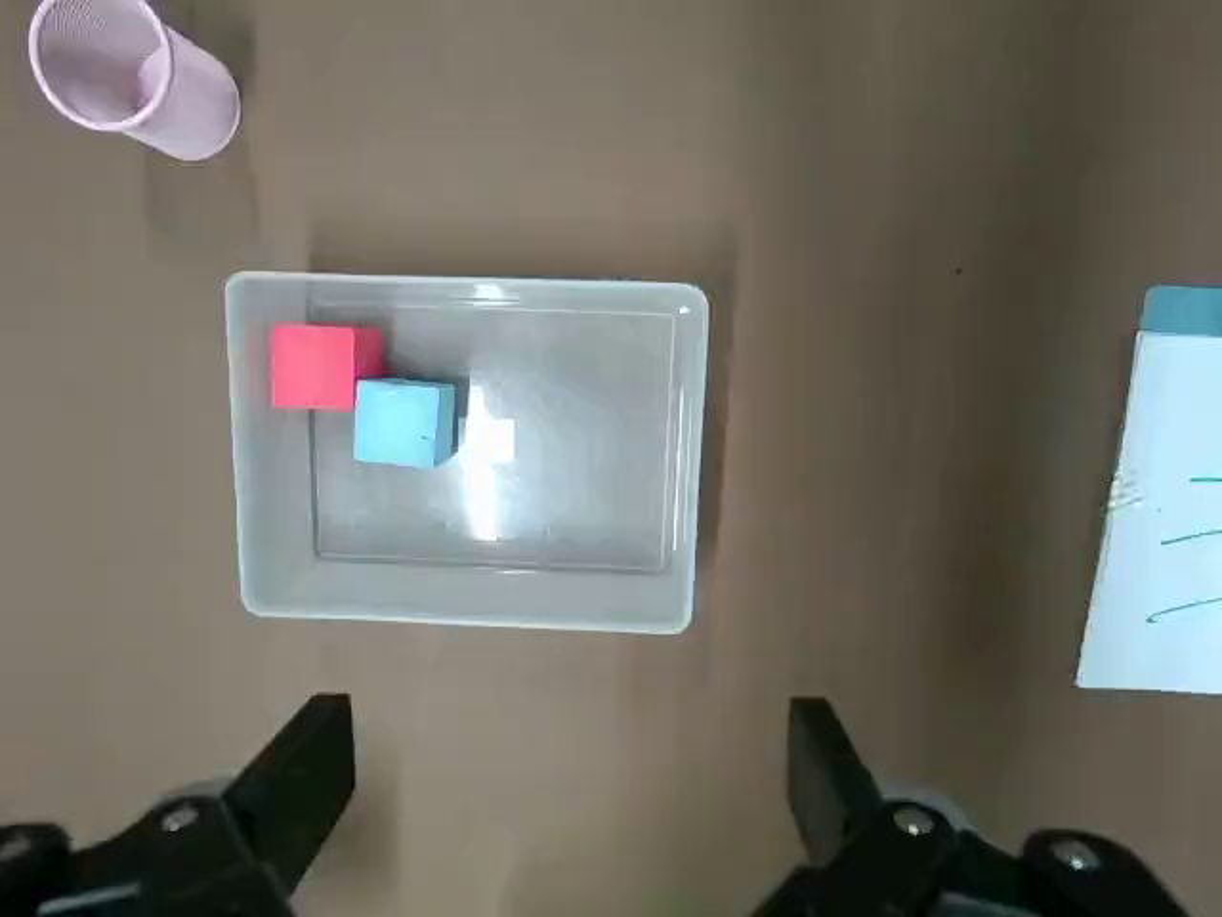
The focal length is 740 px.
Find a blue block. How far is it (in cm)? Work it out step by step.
Position in the image: (405, 419)
Edges: (356, 420), (454, 426)
Apparent size = √((454 − 356)² + (426 − 420)²) = 98 px
True size ≈ 7.1 cm
Depth = focal length × true size / apparent size = 740 × 7.1 / 98 = 53.6 cm
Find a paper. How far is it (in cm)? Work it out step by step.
Position in the image: (1152, 639)
Edges: (1149, 688), (1167, 335)
Apparent size = √((1167 − 1149)² + (688 − 335)²) = 353 px
True size ≈ 29.8 cm
Depth = focal length × true size / apparent size = 740 × 29.8 / 353 = 62.5 cm
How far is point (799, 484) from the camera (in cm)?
60.6
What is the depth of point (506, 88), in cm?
56.0
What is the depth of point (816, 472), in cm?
60.4
